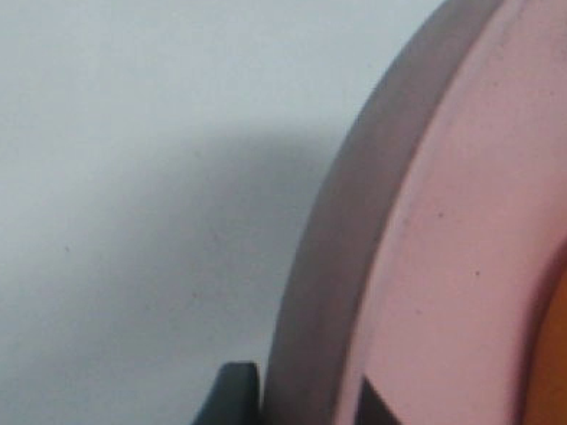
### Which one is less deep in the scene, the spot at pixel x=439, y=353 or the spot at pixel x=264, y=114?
the spot at pixel x=439, y=353

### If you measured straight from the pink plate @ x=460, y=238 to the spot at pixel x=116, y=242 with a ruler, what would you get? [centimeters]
around 14.7 centimetres

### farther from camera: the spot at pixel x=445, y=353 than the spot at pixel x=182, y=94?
no

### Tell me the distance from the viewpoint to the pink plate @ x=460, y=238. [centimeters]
around 14.7 centimetres

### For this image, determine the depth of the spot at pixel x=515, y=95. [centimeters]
around 14.6 centimetres

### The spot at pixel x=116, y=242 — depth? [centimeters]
around 25.8 centimetres

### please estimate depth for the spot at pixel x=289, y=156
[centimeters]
around 30.6 centimetres

